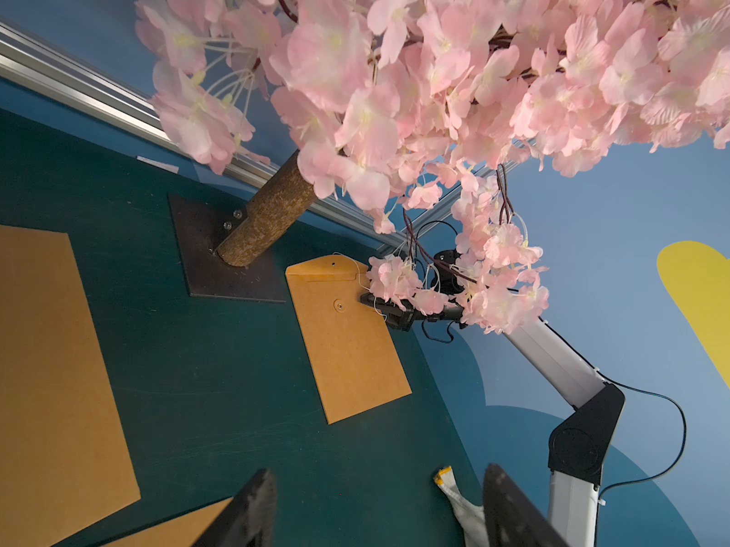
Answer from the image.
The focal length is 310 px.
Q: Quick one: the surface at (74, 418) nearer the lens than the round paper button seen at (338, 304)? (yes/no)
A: yes
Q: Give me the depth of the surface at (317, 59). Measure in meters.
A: 0.138
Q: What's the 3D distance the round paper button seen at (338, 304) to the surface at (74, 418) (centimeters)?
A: 38.0
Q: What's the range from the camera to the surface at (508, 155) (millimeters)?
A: 261
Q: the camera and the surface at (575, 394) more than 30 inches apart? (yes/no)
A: no
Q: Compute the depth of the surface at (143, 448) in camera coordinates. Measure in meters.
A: 0.256
